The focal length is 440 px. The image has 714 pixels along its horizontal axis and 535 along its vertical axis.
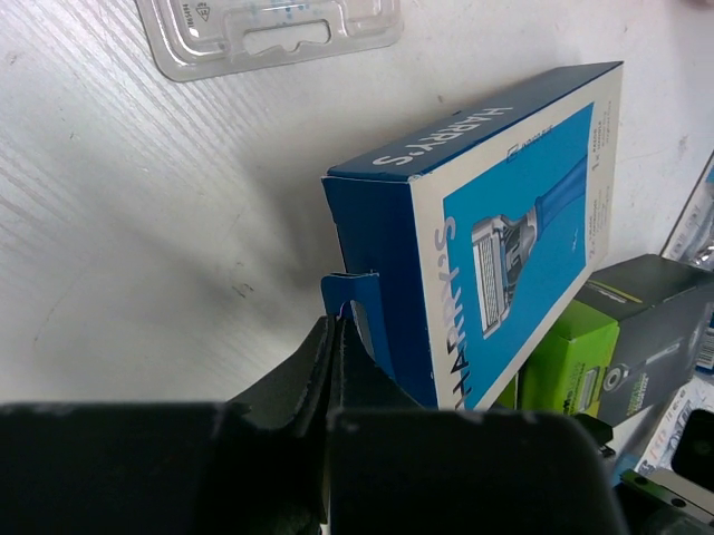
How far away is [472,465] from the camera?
3.1 cm

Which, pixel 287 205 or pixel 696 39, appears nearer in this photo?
pixel 287 205

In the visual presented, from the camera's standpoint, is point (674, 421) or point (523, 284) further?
point (674, 421)

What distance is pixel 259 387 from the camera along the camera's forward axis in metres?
0.087

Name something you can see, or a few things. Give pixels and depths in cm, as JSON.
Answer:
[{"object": "blue-and-white razor box", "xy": [502, 224], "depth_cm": 16.3}]

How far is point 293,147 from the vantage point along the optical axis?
183mm

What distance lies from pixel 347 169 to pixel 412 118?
0.088 metres

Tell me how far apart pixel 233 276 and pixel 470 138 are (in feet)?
0.361

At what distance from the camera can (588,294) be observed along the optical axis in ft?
0.970

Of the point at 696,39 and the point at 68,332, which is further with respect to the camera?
the point at 696,39

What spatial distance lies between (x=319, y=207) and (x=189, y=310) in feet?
0.235

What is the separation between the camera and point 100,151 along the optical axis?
149mm

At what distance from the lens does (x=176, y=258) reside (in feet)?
0.568

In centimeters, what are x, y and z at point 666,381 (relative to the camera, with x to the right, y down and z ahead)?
(24.5, 8.6, 34.0)

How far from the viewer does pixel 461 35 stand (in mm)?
206

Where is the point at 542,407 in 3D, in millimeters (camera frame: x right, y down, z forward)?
(116, 83, 269)

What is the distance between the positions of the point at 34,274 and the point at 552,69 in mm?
267

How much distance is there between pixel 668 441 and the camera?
1.621 feet
